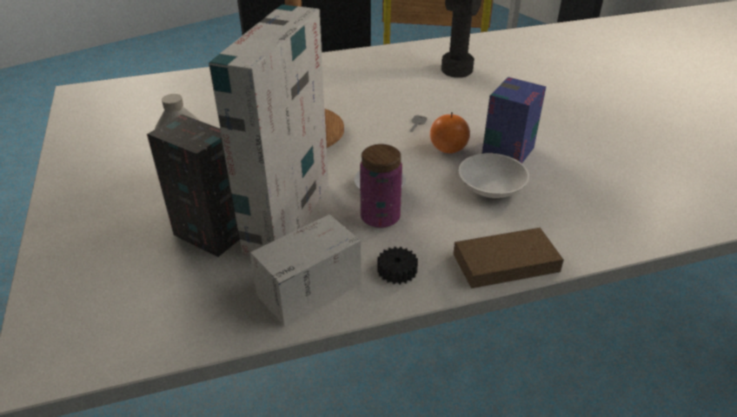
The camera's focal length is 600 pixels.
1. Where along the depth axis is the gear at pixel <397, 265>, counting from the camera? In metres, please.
It's about 0.816 meters away.
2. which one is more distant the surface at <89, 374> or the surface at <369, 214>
the surface at <369, 214>
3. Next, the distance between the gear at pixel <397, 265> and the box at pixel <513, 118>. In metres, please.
Just about 0.340 meters.
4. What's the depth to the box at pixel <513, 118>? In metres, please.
Estimated at 0.981 meters.
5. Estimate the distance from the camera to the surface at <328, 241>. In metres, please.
I'd say 0.766 meters.
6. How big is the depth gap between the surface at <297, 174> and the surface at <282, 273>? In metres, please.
About 0.134 meters further away.
